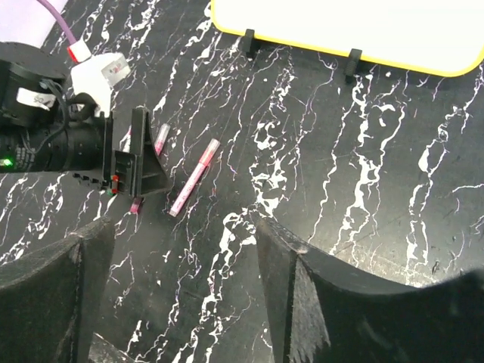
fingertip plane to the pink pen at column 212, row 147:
249 mm.
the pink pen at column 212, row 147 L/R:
Right.
